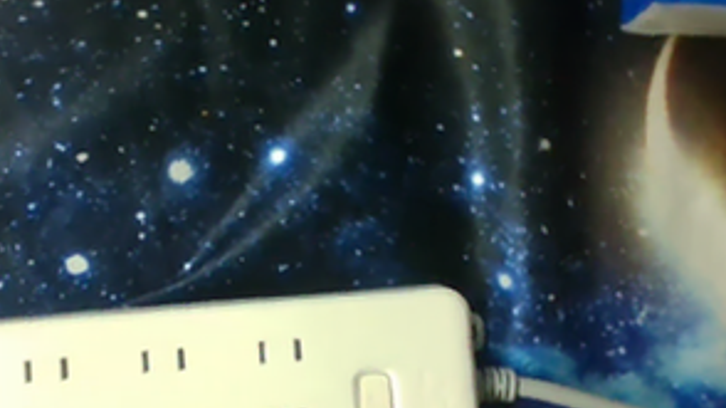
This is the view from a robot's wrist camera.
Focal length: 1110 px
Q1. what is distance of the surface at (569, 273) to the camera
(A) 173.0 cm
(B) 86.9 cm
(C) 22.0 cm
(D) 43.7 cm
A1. D

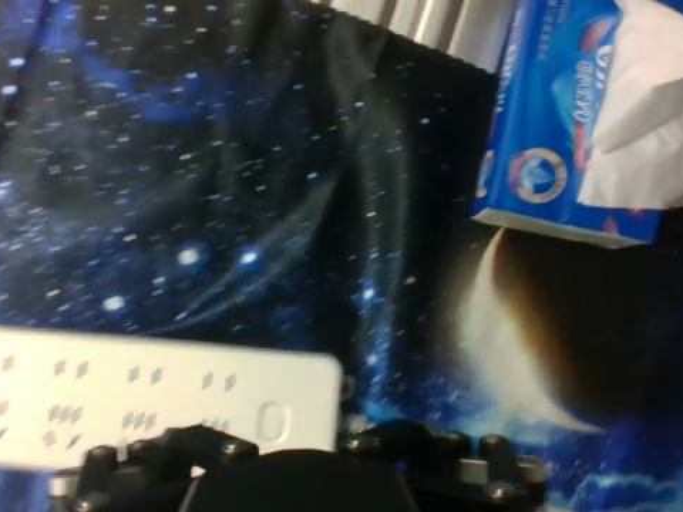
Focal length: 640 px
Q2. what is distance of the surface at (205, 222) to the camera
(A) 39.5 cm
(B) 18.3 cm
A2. A

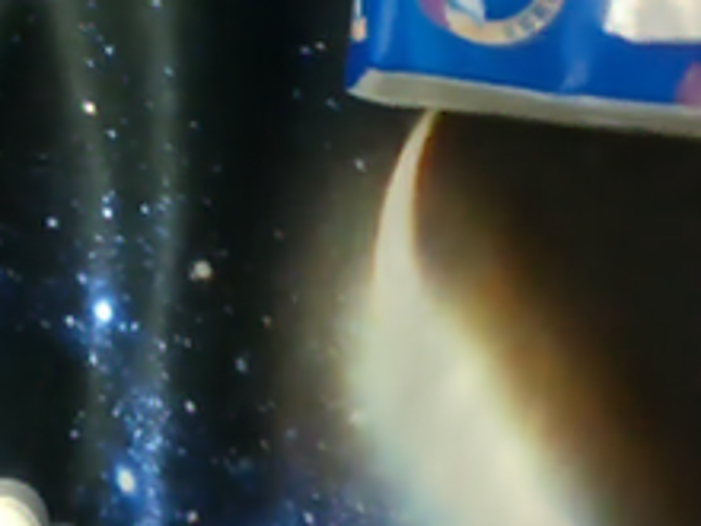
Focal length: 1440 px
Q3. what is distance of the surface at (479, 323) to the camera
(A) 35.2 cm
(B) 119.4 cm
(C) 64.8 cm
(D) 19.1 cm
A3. A

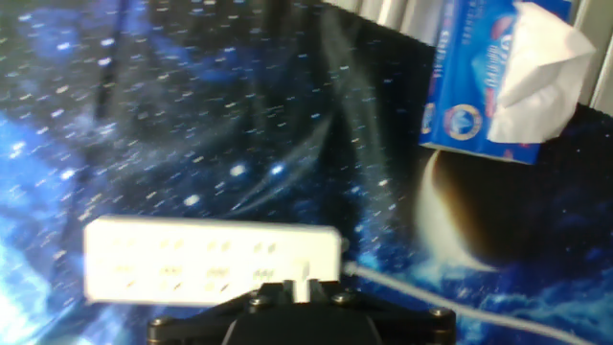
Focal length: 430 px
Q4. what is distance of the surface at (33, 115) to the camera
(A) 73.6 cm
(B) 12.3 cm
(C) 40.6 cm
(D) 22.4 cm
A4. C

